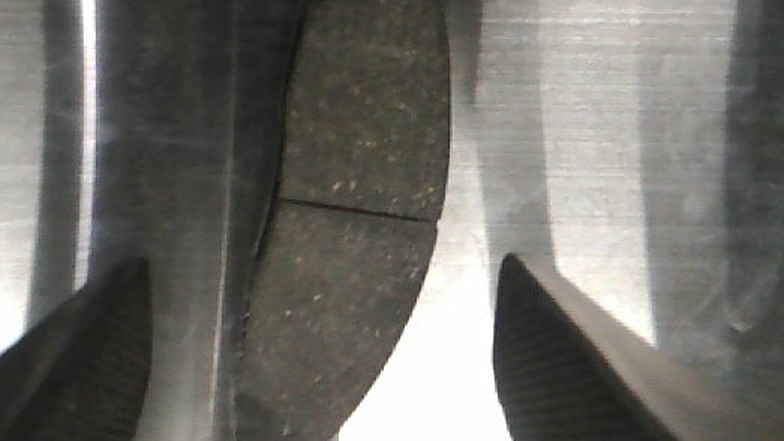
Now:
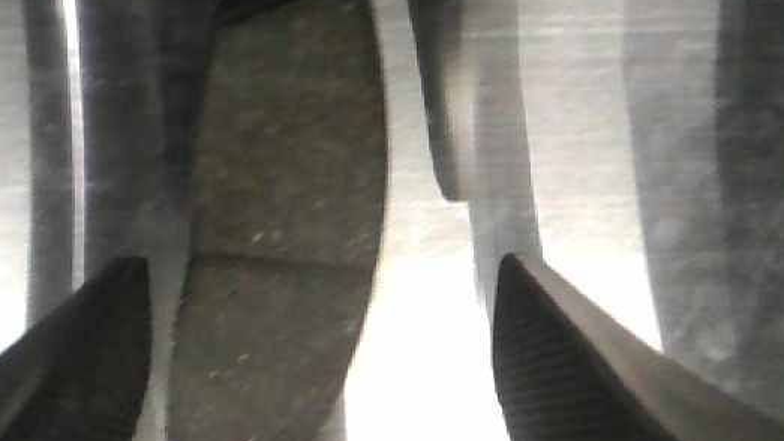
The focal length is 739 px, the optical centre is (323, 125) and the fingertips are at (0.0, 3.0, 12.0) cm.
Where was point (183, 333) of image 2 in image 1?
[264, 273]
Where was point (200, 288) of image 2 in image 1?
[282, 231]
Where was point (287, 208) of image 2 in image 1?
[364, 161]
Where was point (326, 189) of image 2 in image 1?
[399, 145]
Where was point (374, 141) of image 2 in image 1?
[442, 104]
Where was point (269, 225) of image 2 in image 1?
[347, 175]
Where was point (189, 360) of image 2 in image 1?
[268, 299]
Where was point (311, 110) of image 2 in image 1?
[389, 74]
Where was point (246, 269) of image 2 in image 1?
[324, 215]
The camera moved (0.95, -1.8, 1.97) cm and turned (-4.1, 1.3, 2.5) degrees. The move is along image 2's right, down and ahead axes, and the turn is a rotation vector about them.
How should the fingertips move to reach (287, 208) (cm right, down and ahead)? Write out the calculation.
Match in image 1: (364, 161)
Lens distortion: small
Corrected for the turn = (364, 161) rotated by (4.1, -1.3, -2.5) degrees = (348, 107)
Shift in y = 107 - 208 = -101 px
Pixels from centre = 107 - 125 = -18 px
Depth = (focal length * move down - pixels from centre * move ahead) / shift = (739 * (-1.8) - (-18) * 1.97) / (-101) = (-1330.2 - (-35.46)) / (-101) = -1294.74 / (-101) = 12.8 cm
Right of the camera = (x - centre x) * depth / focal length = (287 - 323) * 12.8 / 739 = -0.6 cm
Down from the camera = (y - centre y) * depth / focal length = (208 - 125) * 12.8 / 739 = 1.4 cm
Offset = (right, down, depth) - fingertips = (-0.6, 1.4, 12.8) - (0.0, 3.0, 12.0) = (-0.6, -1.6, 0.8) cm
Between the fingers? maybe
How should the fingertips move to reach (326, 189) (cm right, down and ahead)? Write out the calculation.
Match in image 1: (399, 145)
Lens distortion: small
Corrected for the turn = (399, 145) rotated by (4.1, -1.3, -2.5) degrees = (382, 89)
Shift in y = 89 - 189 = -100 px
Pixels from centre = 89 - 125 = -36 px
Depth = (focal length * move down - pixels from centre * move ahead) / shift = (739 * (-1.8) - (-36) * 1.97) / (-100) = (-1330.2 - (-70.92)) / (-100) = -1259.28 / (-100) = 12.6 cm
Right of the camera = (x - centre x) * depth / focal length = (326 - 323) * 12.6 / 739 = 0.1 cm
Down from the camera = (y - centre y) * depth / focal length = (189 - 125) * 12.6 / 739 = 1.1 cm
Offset = (right, down, depth) - fingertips = (0.1, 1.1, 12.6) - (0.0, 3.0, 12.0) = (0.1, -1.9, 0.6) cm
Between the fingers? maybe
